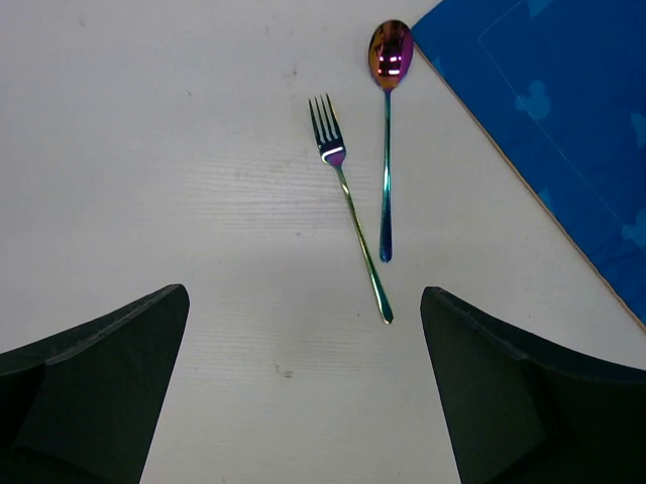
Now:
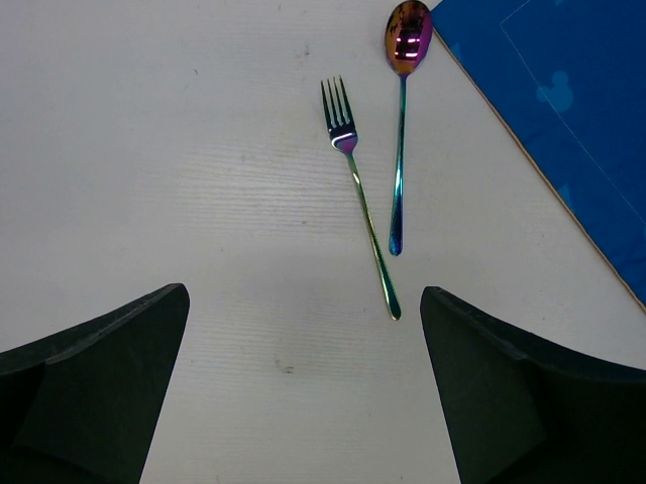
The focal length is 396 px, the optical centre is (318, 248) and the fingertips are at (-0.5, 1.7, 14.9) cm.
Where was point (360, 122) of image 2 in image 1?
[348, 137]
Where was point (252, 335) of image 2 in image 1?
[252, 342]
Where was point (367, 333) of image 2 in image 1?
[362, 337]
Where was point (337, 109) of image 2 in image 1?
[325, 125]
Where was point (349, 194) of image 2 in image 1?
[340, 206]
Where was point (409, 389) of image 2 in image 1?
[403, 390]
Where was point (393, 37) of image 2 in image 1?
[376, 56]
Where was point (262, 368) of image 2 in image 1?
[263, 374]
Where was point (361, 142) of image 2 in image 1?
[350, 156]
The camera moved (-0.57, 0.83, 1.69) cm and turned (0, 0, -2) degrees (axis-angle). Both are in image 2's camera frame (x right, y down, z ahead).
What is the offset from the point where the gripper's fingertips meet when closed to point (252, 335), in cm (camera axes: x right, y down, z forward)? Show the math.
In image 1: (252, 342)
Lens distortion: small
Corrected for the turn = (252, 342) rotated by (0, 0, 2) degrees = (249, 340)
Disparity in y = 340 − 335 = 5 px, too small to triangulate
Estimated depth ≈ 34.2 cm
Right of the camera = (x − centre x) × depth / focal length = (252 − 318) × 34.2 / 396 = -5.7 cm
Down from the camera = (y − centre y) × depth / focal length = (335 − 248) × 34.2 / 396 = 7.5 cm
Offset = (right, down, depth) − fingertips = (-5.7, 7.5, 34.2) − (-0.5, 1.7, 14.9) = (-5.2, 5.8, 19.3) cm
Would the fingertips close on that exact spot? no
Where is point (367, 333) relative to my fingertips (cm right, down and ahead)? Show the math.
In image 1: (362, 337)
Lens distortion: small
Corrected for the turn = (362, 337) rotated by (0, 0, 2) degrees = (359, 338)
Disparity in x = 359 − 367 = -8 px, too small to triangulate
Estimated depth ≈ 34.5 cm
Right of the camera = (x − centre x) × depth / focal length = (367 − 318) × 34.5 / 396 = 4.3 cm
Down from the camera = (y − centre y) × depth / focal length = (333 − 248) × 34.5 / 396 = 7.4 cm
Offset = (right, down, depth) − fingertips = (4.3, 7.4, 34.5) − (-0.5, 1.7, 14.9) = (4.8, 5.7, 19.6) cm
Would the fingertips close on that exact spot? no
